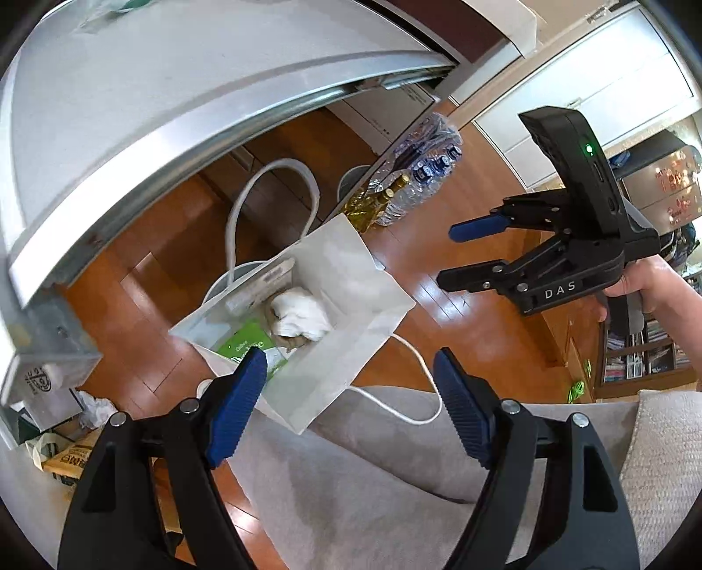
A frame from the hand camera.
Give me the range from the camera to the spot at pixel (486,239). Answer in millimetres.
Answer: About 1381 millimeters.
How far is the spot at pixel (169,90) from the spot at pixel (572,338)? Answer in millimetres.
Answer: 2279 millimeters or so.
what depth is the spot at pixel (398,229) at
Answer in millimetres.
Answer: Around 1067 millimeters.
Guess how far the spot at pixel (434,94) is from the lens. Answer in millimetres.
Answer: About 240 millimeters from the camera.
